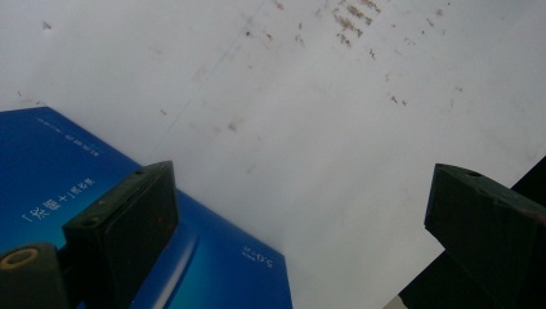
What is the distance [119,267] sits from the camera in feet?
0.205

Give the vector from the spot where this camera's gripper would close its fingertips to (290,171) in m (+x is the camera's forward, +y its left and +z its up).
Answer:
(0.138, -0.006, -0.007)

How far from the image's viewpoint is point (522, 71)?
10.15 inches

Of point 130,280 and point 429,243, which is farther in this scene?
point 429,243

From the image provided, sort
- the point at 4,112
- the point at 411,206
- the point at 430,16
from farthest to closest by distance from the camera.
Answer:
the point at 411,206
the point at 430,16
the point at 4,112

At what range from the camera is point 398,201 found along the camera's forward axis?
28.1 centimetres

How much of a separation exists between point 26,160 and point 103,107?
0.217ft

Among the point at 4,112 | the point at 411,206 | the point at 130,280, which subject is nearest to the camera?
the point at 130,280

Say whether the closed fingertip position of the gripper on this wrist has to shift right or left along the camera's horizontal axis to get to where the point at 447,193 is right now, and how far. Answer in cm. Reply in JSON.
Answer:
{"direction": "right", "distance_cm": 4.3}

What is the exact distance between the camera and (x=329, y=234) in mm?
279

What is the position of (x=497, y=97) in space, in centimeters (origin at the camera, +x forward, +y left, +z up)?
(26.2, -21.2, 5.5)

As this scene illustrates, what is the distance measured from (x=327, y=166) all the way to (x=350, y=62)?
0.302ft

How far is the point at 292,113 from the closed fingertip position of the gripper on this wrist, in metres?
0.130

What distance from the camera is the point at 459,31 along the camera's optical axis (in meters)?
0.237

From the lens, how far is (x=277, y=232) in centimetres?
26.9

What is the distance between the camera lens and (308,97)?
0.766 feet

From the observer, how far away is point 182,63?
21.1 cm

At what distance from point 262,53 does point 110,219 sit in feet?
0.606

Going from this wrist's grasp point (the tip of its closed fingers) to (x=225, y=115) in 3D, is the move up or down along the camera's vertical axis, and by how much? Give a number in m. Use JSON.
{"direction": "up", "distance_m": 0.040}

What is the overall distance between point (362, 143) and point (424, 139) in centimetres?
6.2

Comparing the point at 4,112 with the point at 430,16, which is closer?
the point at 4,112

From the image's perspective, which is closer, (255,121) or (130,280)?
(130,280)

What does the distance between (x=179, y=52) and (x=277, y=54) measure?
0.244 ft

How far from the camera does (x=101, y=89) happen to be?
0.209 meters

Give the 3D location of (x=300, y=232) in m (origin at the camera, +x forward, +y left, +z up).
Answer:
(0.273, -0.027, -0.075)

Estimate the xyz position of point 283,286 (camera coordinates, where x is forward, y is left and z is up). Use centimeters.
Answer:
(22.9, -0.9, -10.8)

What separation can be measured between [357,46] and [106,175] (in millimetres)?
214
